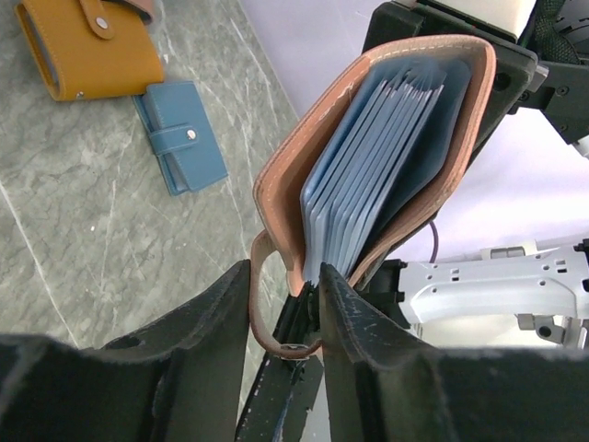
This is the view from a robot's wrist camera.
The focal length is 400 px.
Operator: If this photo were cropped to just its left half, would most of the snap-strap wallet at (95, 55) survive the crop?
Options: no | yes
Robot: yes
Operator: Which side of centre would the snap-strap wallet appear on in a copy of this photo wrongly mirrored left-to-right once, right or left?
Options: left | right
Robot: right
